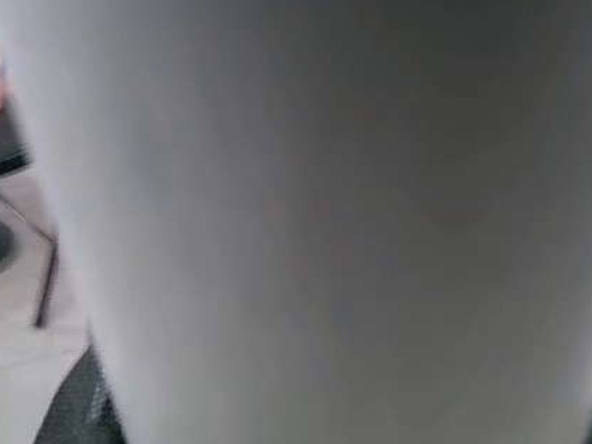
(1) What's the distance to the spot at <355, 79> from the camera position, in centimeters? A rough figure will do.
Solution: 4 cm from the camera.
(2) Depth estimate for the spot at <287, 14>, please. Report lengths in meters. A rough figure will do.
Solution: 0.04 m, roughly.
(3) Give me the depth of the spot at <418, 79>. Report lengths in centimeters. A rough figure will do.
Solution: It's about 4 cm away.
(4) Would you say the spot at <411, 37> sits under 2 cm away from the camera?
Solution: No
